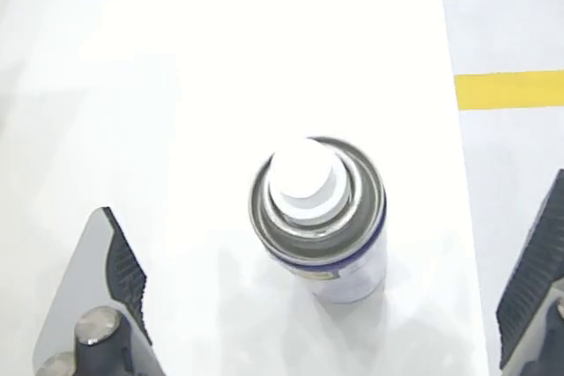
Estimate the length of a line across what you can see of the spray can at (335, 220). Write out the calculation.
True span ~ 4.1 cm
Endpoints: (251, 220), (385, 220)
Span in pixels = 385 - 251 = 134 px
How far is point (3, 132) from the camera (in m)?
0.275
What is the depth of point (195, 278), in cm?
22.4
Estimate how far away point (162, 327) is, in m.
0.217
